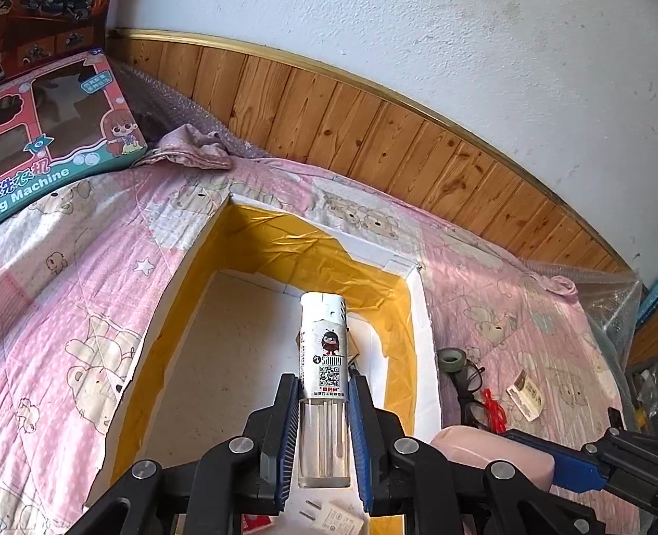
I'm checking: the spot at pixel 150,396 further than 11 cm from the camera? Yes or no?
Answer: Yes.
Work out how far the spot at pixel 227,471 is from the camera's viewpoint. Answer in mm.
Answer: About 62 mm.
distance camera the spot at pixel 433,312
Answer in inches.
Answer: About 19.6 in.
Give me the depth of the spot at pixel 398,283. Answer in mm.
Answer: About 374 mm.
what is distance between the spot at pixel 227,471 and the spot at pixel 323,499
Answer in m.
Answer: About 0.250 m.
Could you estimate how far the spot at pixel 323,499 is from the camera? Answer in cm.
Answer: About 24.5 cm.
